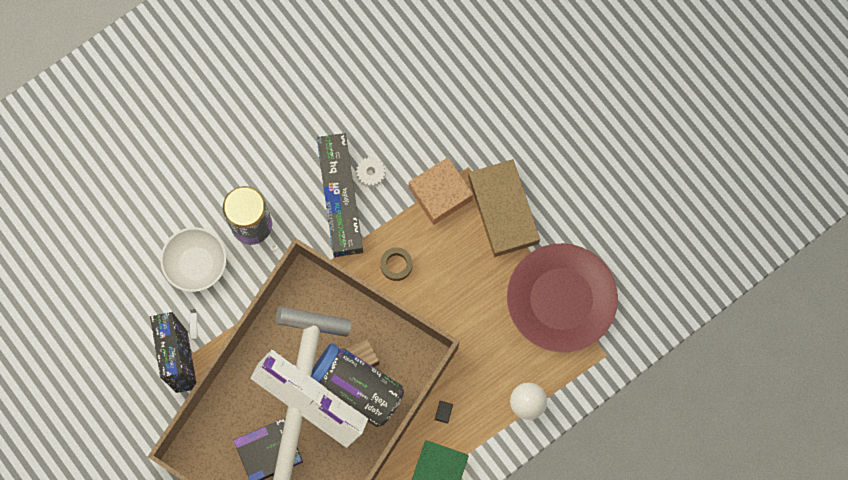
Compare the depth of the spot at (770, 288) and the hammer @ (306, 367); which is closer to the camera?
=> hammer @ (306, 367)
From this vantage point, how far off is the box @ (440, 191) (metres)? A rough figure will do. Number only.
=> 2.6
Along the viewing direction, how far away is the spot at (311, 389) (metres)? A rough figure will do. Number only.
=> 2.4
How much distance lies between the spot at (770, 288) and the spot at (253, 477), point to point (metres)? A rough figure will do. Number only.
=> 1.4
How far is the spot at (363, 364) from me, looking through this camera (metres)? A rough figure will do. Number only.
=> 2.5
How far away does the spot at (515, 220) sit from the point where this was shot (metres)? A rough figure will do. Number only.
=> 2.6
Please report the distance between the lens and the spot at (167, 278). Report lengths in metres. A rough figure will do. Number only.
=> 2.6
Taking depth into account, what's the distance between the hammer @ (306, 367) and the box @ (440, 191) (metres)? A rough figure will do. Number only.
=> 0.4
